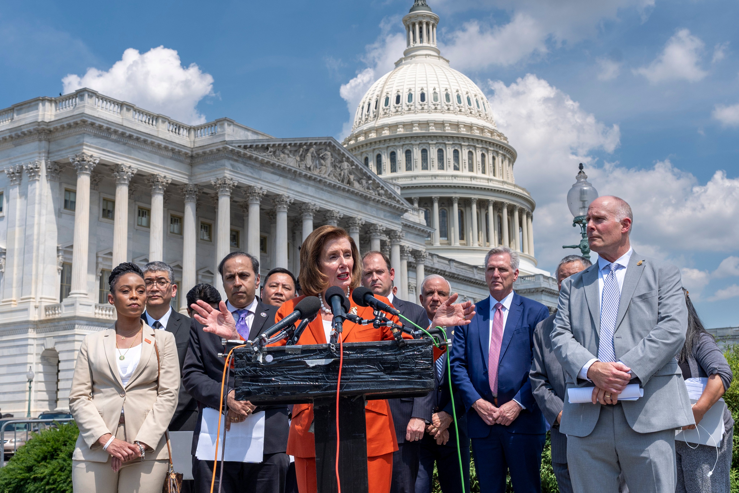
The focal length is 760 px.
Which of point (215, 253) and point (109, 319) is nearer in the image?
point (109, 319)

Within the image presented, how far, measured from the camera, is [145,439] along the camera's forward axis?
6.05 metres

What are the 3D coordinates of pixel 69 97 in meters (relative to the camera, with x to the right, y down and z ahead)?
(-14.15, -7.04, 35.97)

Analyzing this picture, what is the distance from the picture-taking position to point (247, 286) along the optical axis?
6.79 meters

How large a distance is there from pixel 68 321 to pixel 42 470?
24565mm

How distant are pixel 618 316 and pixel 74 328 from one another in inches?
1239

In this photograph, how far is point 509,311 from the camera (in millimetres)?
7262

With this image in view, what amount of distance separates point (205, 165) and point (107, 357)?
35.1 metres

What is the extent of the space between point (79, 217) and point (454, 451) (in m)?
31.0

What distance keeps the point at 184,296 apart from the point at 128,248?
3787 millimetres

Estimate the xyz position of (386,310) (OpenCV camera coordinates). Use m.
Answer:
(0.10, 0.36, 4.25)

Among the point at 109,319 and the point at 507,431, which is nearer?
the point at 507,431

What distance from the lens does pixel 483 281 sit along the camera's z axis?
73688mm

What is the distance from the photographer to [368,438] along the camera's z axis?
473cm

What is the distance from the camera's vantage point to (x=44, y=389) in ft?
111

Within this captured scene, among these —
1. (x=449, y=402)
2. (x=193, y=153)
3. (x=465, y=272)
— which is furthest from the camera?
(x=465, y=272)

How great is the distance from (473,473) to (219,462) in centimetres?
376

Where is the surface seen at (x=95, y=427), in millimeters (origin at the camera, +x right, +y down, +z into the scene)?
(-2165, 1427, 6016)

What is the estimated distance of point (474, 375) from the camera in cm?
710

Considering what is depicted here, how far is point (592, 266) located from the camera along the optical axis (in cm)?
561

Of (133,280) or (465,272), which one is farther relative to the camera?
(465,272)

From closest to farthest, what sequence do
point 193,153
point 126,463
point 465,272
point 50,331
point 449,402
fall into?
1. point 126,463
2. point 449,402
3. point 50,331
4. point 193,153
5. point 465,272

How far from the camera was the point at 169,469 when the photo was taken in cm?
636
